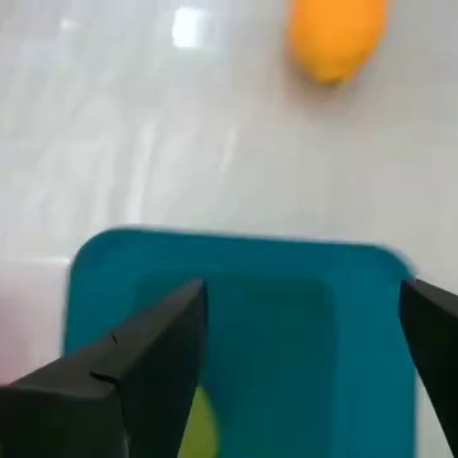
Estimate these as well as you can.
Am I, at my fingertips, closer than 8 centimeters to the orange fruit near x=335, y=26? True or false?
False
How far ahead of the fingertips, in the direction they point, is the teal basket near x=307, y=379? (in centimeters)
7.4 centimeters
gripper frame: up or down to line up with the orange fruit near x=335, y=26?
Up
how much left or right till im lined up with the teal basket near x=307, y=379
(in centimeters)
Right by 1.0 centimeters
